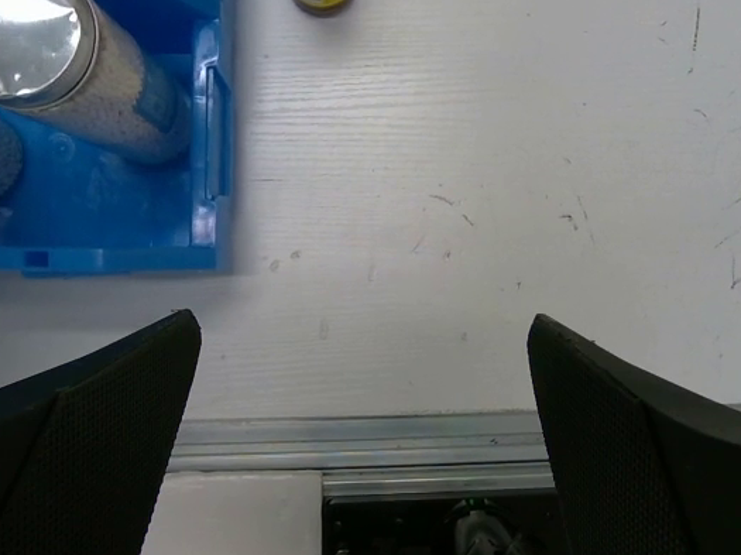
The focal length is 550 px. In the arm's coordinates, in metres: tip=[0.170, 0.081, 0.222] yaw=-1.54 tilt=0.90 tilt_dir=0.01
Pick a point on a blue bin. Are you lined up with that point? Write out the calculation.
Blue bin: at (85, 213)
Spot straight below the gripper: (368, 293)
Error right in the picture: about -0.183 m
Error up in the picture: about 0.050 m
Picture right, in the arm's axes = (cos(yaw), sin(yaw)) = (cos(-1.54), sin(-1.54)) = (0.031, -1.000)
Picture up, in the arm's axes = (-sin(yaw), cos(yaw)) = (1.000, 0.031)
Move = error right * picture right + error up * picture up = -0.183 * (0.031, -1.000) + 0.050 * (1.000, 0.031) = (0.044, 0.185) m
New position = tip + move = (0.170, 0.081) + (0.044, 0.185) = (0.214, 0.266) m
Length of the move = sqrt(0.044^2 + 0.185^2) = 0.190 m
Lined up (within 0.02 m)? 0.190 >= 0.02, so no
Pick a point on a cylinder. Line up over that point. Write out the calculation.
Cylinder: at (23, 37)
Spot straight below the gripper: (368, 293)
Error right in the picture: about -0.128 m
Error up in the picture: about 0.100 m
Picture right, in the arm's axes = (cos(yaw), sin(yaw)) = (cos(-1.54), sin(-1.54)) = (0.031, -1.000)
Picture up, in the arm's axes = (-sin(yaw), cos(yaw)) = (1.000, 0.031)
Move = error right * picture right + error up * picture up = -0.128 * (0.031, -1.000) + 0.100 * (1.000, 0.031) = (0.096, 0.131) m
New position = tip + move = (0.170, 0.081) + (0.096, 0.131) = (0.266, 0.212) m
Length of the move = sqrt(0.096^2 + 0.131^2) = 0.162 m
Lined up before the move (within 0.02 m)? 0.162 >= 0.02, so no
